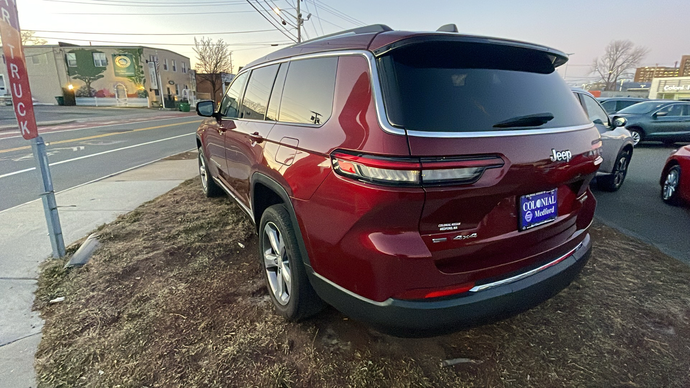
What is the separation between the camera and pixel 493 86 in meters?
1.99

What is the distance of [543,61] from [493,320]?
1.61 m

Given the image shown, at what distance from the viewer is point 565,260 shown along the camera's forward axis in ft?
7.32

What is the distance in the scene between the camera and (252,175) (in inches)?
115

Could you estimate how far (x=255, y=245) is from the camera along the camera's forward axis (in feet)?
13.0

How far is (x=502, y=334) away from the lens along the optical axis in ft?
8.33

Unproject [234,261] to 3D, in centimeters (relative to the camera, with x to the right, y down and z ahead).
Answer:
(-108, 66, 359)

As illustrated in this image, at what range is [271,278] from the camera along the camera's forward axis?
9.30 ft

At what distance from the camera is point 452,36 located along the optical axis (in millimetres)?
1902

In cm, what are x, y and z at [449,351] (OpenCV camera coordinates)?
(67, 102, 238)

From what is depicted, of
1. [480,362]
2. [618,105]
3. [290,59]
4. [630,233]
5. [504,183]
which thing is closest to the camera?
[504,183]

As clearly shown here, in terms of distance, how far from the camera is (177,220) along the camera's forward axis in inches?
182

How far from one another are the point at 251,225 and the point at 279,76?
2108 mm

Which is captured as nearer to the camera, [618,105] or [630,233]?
[630,233]

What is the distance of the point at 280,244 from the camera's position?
2.61m

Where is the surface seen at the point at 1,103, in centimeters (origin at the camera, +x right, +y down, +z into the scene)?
(-3474, -913, 3719)

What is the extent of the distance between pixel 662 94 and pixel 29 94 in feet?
239

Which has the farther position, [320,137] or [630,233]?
[630,233]

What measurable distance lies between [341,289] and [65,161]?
10.3 m

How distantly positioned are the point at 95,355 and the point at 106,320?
0.38 metres

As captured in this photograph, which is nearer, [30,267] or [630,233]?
[30,267]

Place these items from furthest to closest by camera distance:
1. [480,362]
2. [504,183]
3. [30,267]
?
[30,267], [480,362], [504,183]

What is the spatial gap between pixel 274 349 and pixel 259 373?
209 millimetres
